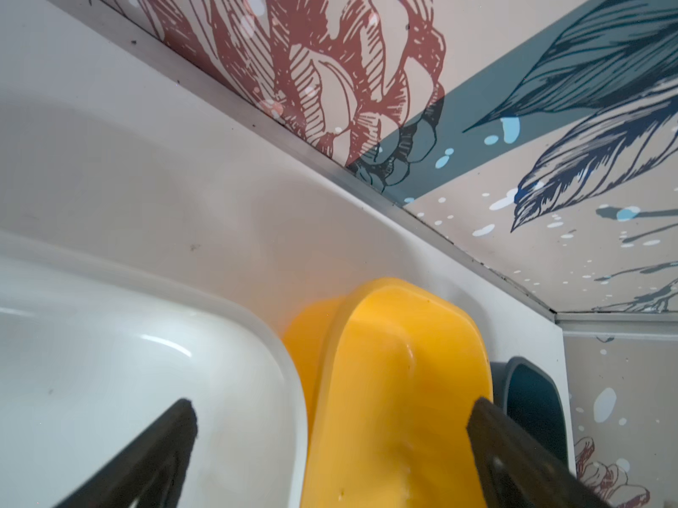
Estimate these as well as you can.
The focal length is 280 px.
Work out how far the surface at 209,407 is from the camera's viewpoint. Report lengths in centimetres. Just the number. 14.1
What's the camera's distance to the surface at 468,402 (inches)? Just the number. 8.7
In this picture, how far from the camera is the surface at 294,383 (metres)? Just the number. 0.116
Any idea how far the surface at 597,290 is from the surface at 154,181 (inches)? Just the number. 25.9
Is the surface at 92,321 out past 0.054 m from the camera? Yep
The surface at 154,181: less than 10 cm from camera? Nope
